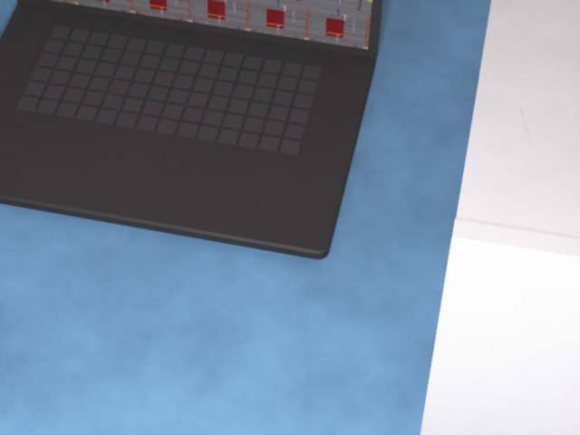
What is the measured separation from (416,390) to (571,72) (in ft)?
1.08

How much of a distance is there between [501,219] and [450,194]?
0.42m

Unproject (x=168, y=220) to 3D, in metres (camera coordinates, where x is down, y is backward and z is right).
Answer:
(0.003, -1.131, -0.104)

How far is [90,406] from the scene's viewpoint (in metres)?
1.03

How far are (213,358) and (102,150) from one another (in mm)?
235

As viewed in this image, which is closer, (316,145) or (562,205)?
(562,205)

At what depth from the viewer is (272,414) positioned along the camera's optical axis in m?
1.03

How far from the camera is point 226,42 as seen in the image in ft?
4.15

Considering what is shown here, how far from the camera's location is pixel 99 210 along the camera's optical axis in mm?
1137

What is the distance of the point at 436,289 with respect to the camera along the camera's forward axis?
110.1cm

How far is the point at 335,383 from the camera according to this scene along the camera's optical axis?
1.04 metres

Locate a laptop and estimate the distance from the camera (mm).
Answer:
[188,114], 1205 mm

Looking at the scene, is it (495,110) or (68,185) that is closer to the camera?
(495,110)

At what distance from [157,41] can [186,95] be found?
7.9 cm

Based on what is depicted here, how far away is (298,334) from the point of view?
107.4cm

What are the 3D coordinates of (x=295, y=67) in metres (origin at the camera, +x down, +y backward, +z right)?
(-0.141, -1.242, 0.006)

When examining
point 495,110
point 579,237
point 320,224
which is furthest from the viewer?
point 320,224

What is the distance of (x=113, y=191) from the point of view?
115.0 cm
